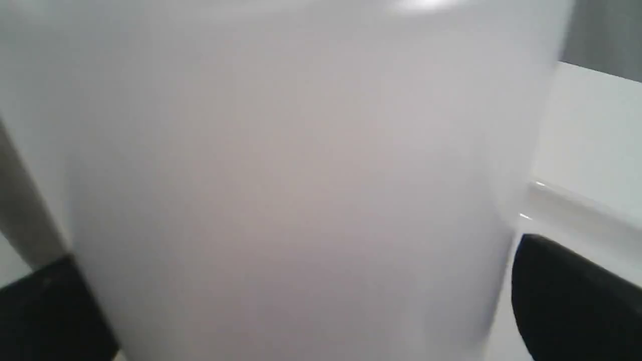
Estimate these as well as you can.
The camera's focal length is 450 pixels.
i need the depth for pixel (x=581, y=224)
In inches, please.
8.8
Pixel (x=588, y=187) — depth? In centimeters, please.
24.8
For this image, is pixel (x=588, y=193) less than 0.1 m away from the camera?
Nope
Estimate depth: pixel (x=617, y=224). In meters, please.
0.224
